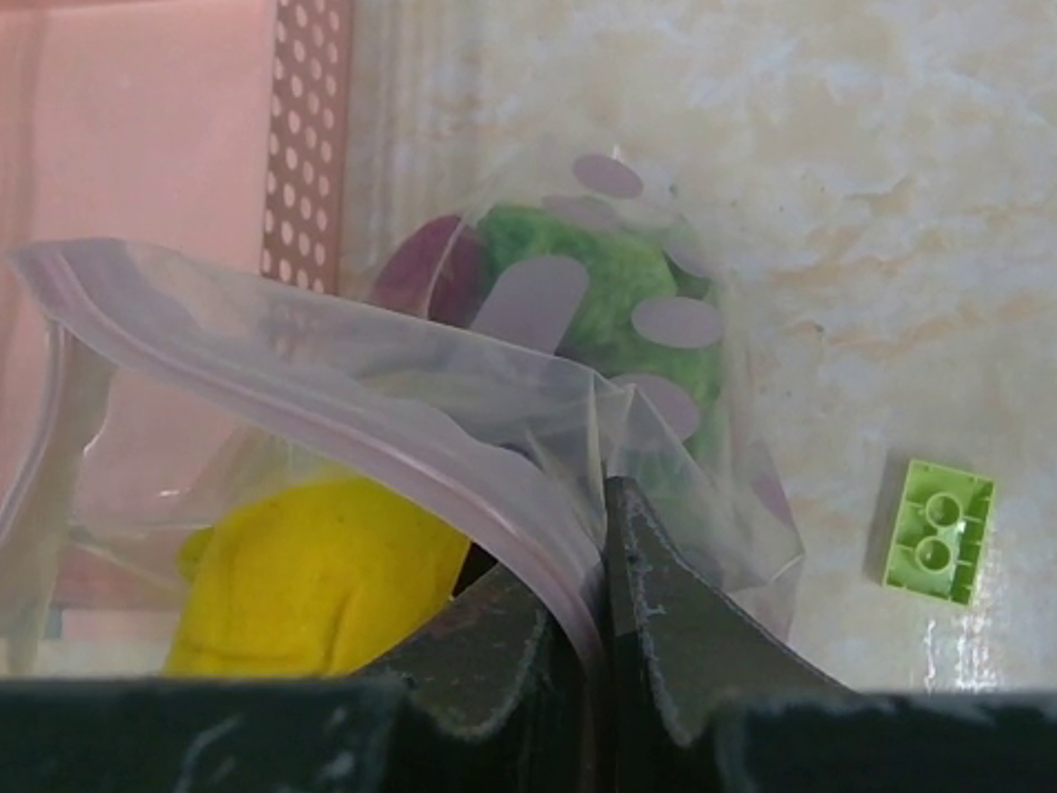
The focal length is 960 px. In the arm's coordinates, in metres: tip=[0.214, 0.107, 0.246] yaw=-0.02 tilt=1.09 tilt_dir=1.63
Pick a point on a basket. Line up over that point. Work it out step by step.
Basket: at (52, 87)
Spot straight below the gripper: (702, 543)
Error right in the image ≈ -0.304 m
Error up in the image ≈ 0.214 m
Image right, in the arm's axes = (cos(yaw), sin(yaw)) = (cos(-0.02), sin(-0.02)) = (1.000, -0.020)
Image up, in the arm's axes = (-sin(yaw), cos(yaw)) = (0.020, 1.000)
Move = error right · image right + error up · image up = -0.304 · (1.000, -0.020) + 0.214 · (0.020, 1.000) = (-0.300, 0.220) m
Goal = tip + move = (0.214, 0.107) + (-0.300, 0.220) = (-0.086, 0.327) m
Length of the move = √((-0.300)² + 0.220²) = 0.372 m
Lined up before the move (within 0.02 m)? 0.372 ≥ 0.02, so no
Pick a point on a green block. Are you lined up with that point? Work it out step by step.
Green block: at (931, 565)
Spot straight below the gripper: (702, 543)
Error right in the image ≈ 0.084 m
Error up in the image ≈ -0.009 m
Image right, in the arm's axes = (cos(yaw), sin(yaw)) = (cos(-0.02), sin(-0.02)) = (1.000, -0.020)
Image up, in the arm's axes = (-sin(yaw), cos(yaw)) = (0.020, 1.000)
Move = error right · image right + error up · image up = 0.084 · (1.000, -0.020) + (-0.009) · (0.020, 1.000) = (0.084, -0.011) m
Goal = tip + move = (0.214, 0.107) + (0.084, -0.011) = (0.298, 0.096) m
Length of the move = √(0.084² + (-0.011)²) = 0.085 m
Lined up (within 0.02 m)? 0.085 ≥ 0.02, so no
